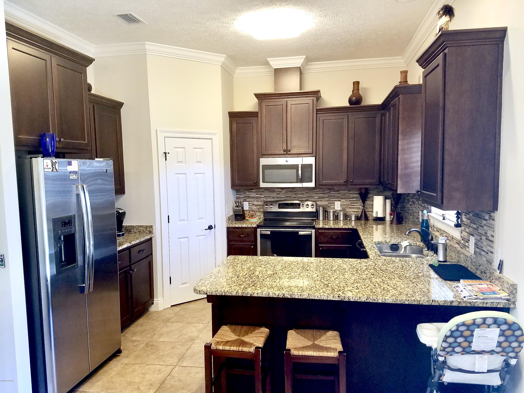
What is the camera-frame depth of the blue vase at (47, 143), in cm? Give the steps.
Edge pixels: (48, 132), (47, 157)
True span across the view ≈ 17.8 cm
Span in the image = sqrt((48 - 47)^2 + (157 - 132)^2) = 25 px
Focal length ≈ 390 px
Distance from the camera = focal length * true span / span in the image = 390 * 17.8 / 25 = 277.7 cm
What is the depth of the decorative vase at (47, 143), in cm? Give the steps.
Edge pixels: (48, 132), (48, 157)
True span across the view ≈ 17.7 cm
Span in the image = 157 - 132 = 25 px
Distance from the camera = focal length * true span / span in the image = 390 * 17.7 / 25 = 276.1 cm
